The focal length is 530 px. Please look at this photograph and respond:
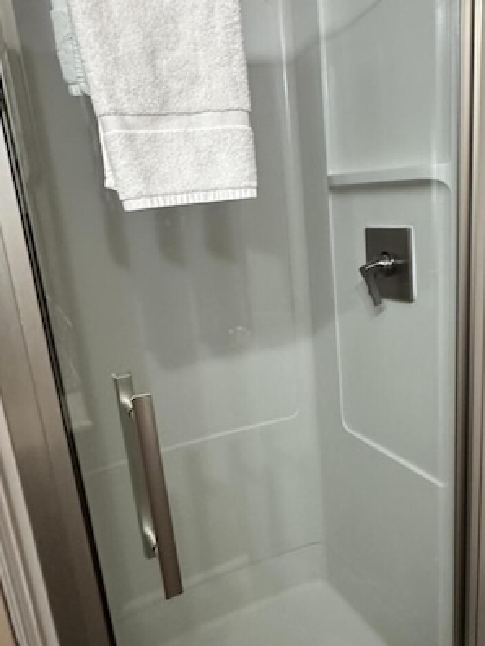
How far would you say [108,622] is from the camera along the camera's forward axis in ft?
2.70

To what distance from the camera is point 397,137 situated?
1235 mm

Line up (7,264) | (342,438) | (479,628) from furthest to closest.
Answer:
1. (342,438)
2. (479,628)
3. (7,264)

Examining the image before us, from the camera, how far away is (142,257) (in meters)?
1.53

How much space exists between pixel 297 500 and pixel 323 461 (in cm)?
17

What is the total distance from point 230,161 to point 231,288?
0.81 metres

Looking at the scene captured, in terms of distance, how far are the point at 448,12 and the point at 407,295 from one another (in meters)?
0.58

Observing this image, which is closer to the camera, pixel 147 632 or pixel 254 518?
pixel 147 632

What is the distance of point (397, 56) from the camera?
1197mm

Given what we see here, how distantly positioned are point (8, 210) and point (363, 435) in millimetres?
1157

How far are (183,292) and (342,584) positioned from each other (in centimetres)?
107

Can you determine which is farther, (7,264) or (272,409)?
(272,409)

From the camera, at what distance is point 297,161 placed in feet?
5.32

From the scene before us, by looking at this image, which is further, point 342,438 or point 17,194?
point 342,438

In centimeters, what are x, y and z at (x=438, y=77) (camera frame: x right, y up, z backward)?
(40, 49, -106)

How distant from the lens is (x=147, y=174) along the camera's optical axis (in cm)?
83

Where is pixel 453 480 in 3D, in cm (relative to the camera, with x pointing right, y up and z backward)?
(48, -36, -114)

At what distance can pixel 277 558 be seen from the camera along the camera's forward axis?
5.83 feet

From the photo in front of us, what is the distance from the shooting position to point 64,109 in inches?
37.3

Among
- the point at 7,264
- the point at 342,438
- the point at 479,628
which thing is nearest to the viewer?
the point at 7,264

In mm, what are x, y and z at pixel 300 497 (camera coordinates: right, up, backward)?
(212, -606, -1801)

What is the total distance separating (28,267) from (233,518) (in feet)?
4.19

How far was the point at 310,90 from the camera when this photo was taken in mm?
1524
